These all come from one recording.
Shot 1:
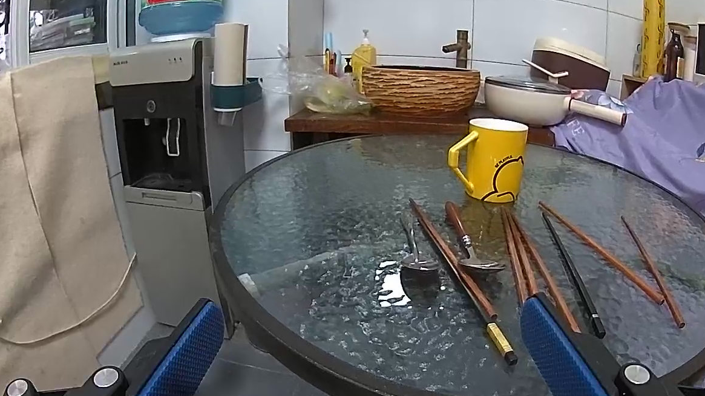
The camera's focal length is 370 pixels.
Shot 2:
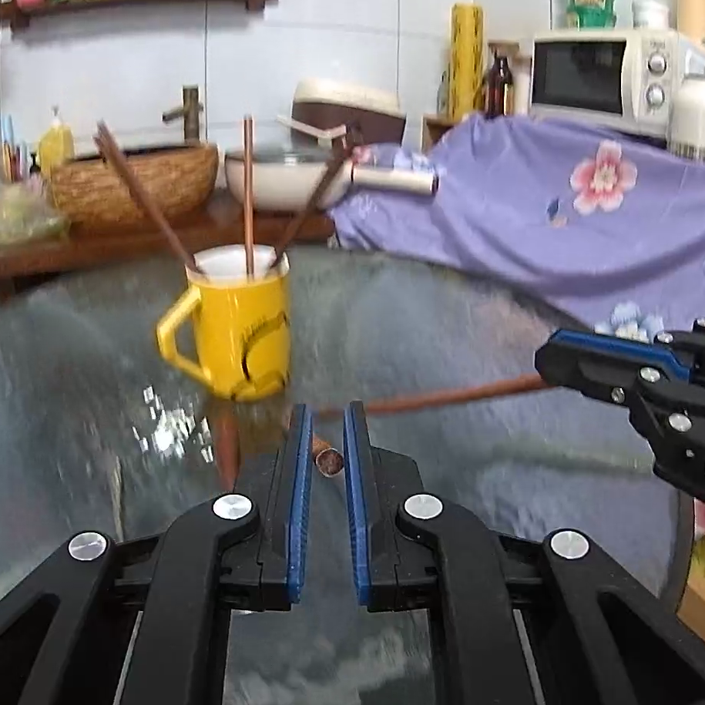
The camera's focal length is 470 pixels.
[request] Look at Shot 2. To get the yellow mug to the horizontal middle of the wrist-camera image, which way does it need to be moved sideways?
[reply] right
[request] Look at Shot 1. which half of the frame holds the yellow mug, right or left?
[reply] right
